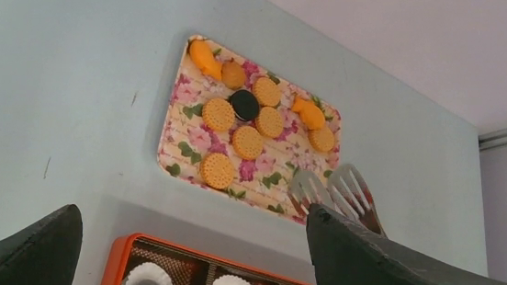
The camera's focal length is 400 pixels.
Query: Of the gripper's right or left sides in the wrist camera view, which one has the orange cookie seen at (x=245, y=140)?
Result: Right
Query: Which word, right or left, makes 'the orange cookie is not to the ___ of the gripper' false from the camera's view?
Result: Right
